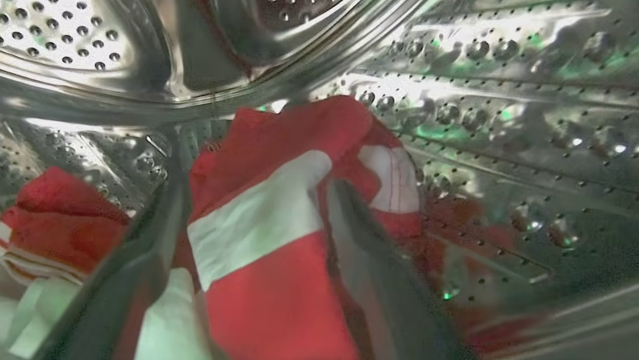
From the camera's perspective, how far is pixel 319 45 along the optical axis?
0.322m

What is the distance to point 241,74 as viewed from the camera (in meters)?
0.332

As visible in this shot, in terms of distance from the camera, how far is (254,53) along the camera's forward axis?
32.2 centimetres

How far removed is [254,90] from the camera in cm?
33.4

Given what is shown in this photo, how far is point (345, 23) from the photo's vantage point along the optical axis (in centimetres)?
31.3

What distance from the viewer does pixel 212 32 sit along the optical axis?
0.987 ft

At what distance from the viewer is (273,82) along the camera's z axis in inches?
13.09

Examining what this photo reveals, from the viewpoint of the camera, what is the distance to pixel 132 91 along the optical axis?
300mm
